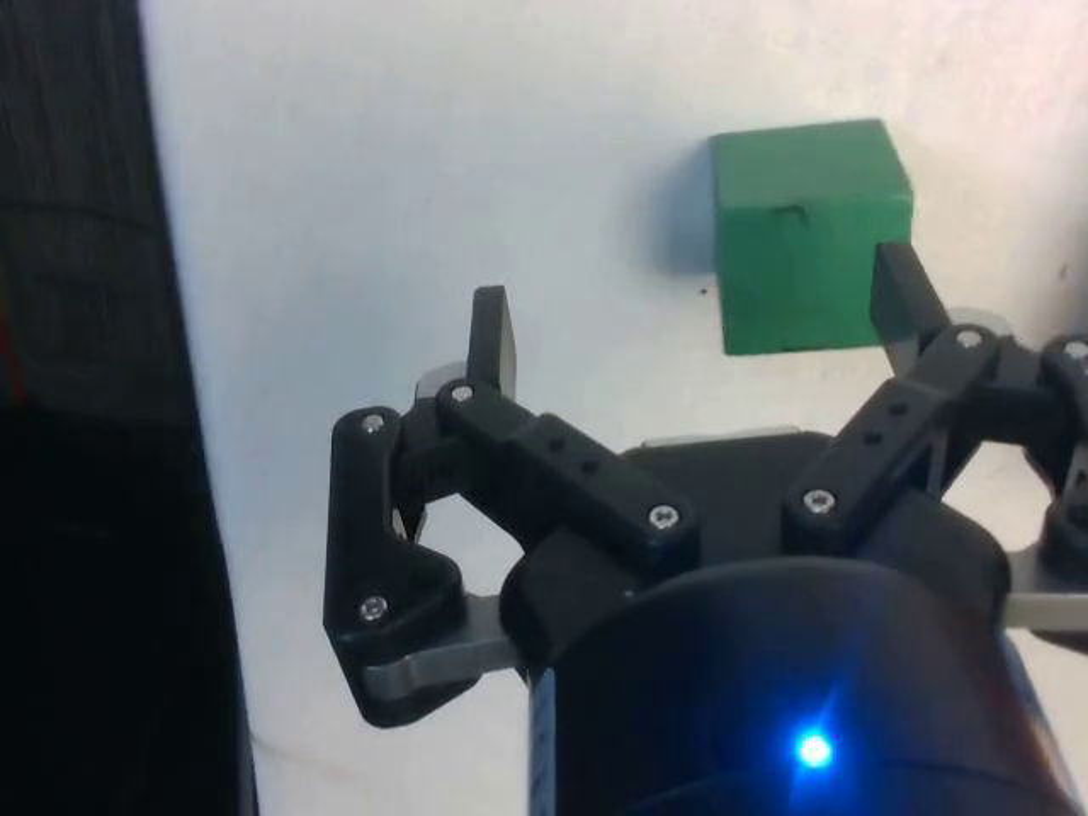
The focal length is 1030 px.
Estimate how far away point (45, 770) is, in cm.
107.6
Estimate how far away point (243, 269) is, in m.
0.355
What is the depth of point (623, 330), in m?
0.360
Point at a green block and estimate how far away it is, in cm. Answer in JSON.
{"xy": [810, 196], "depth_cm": 27.5}
